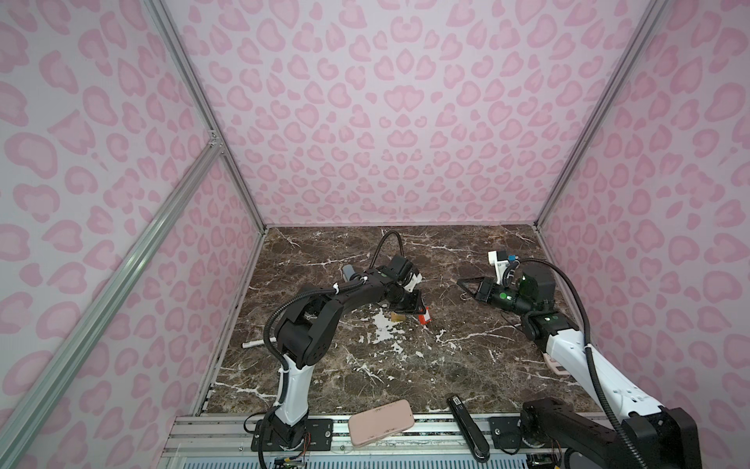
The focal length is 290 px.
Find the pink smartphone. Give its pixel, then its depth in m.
(374, 425), 0.749 m
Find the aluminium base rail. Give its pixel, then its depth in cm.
(208, 441), 75.2 cm
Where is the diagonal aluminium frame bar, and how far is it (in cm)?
(89, 317), 53.5 cm
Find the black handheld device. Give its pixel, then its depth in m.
(477, 442), 0.693 m
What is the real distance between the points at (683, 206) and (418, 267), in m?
0.720
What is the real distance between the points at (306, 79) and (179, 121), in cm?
36.6
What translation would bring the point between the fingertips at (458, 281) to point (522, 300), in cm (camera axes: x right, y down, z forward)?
11.7, 3.1, -11.8
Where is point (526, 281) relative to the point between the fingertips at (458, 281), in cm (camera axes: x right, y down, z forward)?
11.1, -1.5, -15.3
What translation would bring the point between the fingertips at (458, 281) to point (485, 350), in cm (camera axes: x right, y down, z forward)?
10.9, 22.3, 10.5
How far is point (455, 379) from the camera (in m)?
0.836
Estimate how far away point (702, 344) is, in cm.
64.0
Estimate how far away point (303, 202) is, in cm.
117.6
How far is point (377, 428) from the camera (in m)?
0.742
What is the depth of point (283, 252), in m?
1.150
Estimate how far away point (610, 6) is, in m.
0.721
